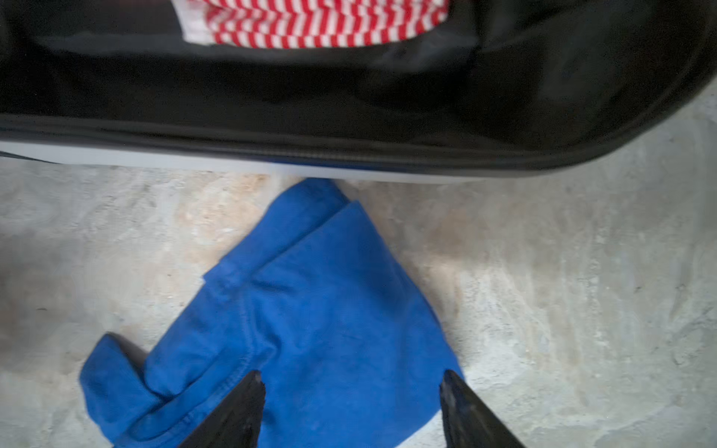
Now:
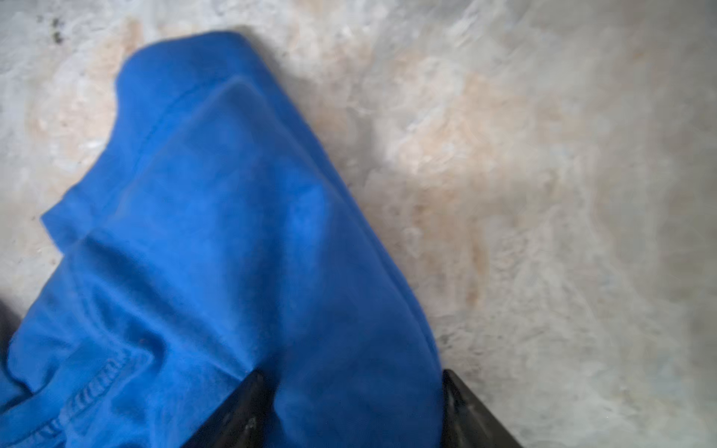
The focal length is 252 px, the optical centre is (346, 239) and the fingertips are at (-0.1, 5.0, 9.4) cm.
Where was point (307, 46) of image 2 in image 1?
[368, 188]
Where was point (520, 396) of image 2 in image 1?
[483, 361]
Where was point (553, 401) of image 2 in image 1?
[498, 361]
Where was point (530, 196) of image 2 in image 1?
[478, 262]
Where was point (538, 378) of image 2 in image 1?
[490, 350]
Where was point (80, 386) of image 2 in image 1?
[223, 378]
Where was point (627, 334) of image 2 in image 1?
[525, 324]
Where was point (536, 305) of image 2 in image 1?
[485, 313]
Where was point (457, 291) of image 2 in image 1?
[448, 308]
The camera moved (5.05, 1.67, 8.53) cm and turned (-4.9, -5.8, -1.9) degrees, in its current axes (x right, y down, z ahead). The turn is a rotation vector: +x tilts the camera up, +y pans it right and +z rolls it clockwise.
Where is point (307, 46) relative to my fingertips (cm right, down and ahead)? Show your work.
In image 1: (368, 188)
Lens distortion: small
Without the rotation = (368, 188) rotated by (4.9, 5.8, 1.9) degrees = (397, 165)
Shift in y = 165 − 46 = 119 px
Pixels from centre = 165 − 239 = -74 px
Depth = (focal length × move down − pixels from centre × move ahead) / shift = (252 × 1.67 − (-74) × 8.53) / 119 = (420.84 − (-631.22)) / 119 = 1052.06 / 119 = 8.8 cm
Right of the camera ≈ -1.4 cm
Down from the camera ≈ -6.4 cm
From the fingertips = (right, down, depth) − fingertips = (-1.4, -6.4, 8.8) − (-0.1, 5.0, 9.4) = (-1.3, -11.4, -0.6) cm
Between the fingers? no
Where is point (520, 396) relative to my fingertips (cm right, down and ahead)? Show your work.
In image 1: (483, 361)
Lens distortion: small, but non-square pixels can throw off triangulation
Depth ≈ 9.1 cm
Right of the camera ≈ 6.3 cm
Down from the camera ≈ 5.3 cm
From the fingertips = (right, down, depth) − fingertips = (6.3, 5.3, 9.1) − (-0.1, 5.0, 9.4) = (6.4, 0.3, -0.3) cm
Between the fingers? no
